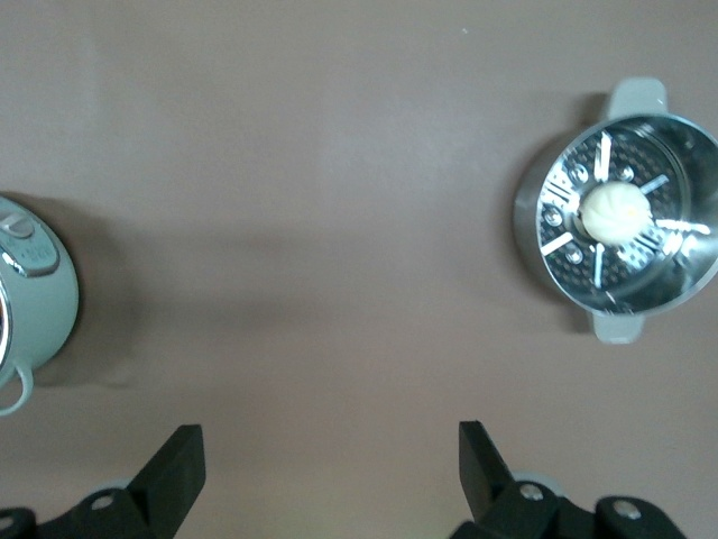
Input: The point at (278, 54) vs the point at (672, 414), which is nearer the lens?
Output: the point at (278, 54)
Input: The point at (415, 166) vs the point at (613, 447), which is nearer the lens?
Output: the point at (415, 166)
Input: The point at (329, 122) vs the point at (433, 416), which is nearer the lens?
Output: the point at (329, 122)
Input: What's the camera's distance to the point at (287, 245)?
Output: roughly 0.578 m
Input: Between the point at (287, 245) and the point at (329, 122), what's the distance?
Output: roughly 0.166 m
